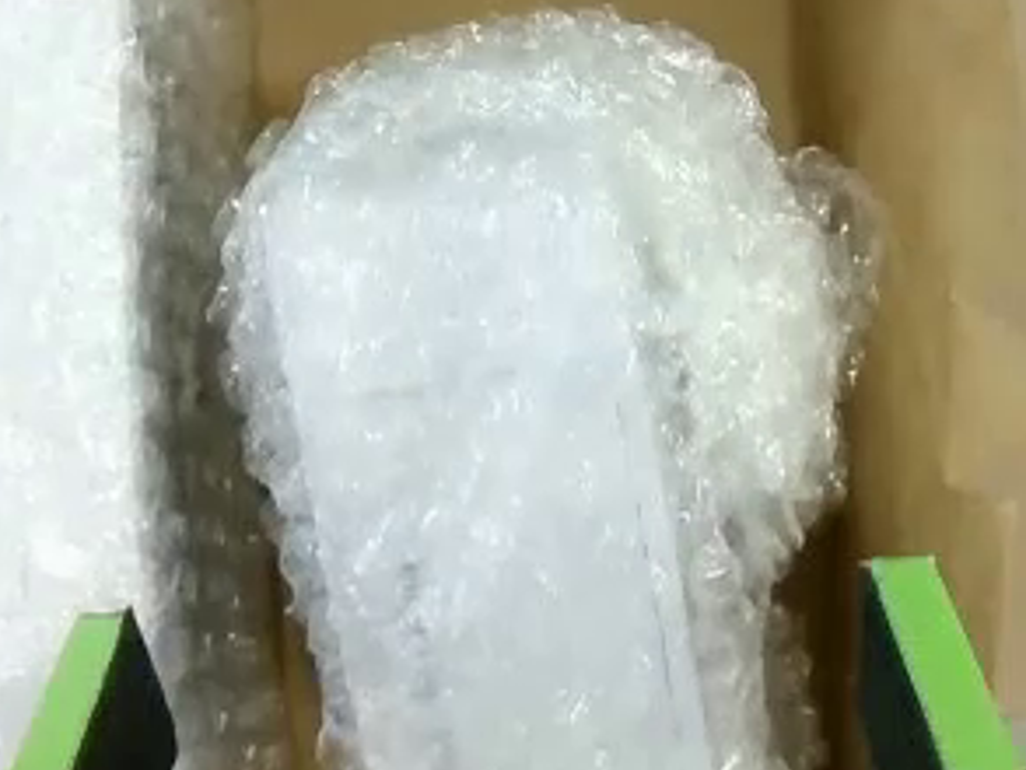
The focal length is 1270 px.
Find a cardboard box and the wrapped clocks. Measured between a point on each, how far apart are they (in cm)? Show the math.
Cardboard box: pixel (901, 33), depth: about 17.4 cm
Wrapped clocks: pixel (534, 561), depth: about 14.9 cm
Gap across the image: about 8.7 cm
Depth gap = 17.4 - 14.9 = 2.5 cm
Distance = sqrt(gap across the image^2 + depth gap^2) = sqrt(8.7^2 + 2.5^2) = 9.1 cm
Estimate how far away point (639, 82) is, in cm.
15.8
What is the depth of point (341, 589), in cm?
15.5
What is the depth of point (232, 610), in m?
0.190
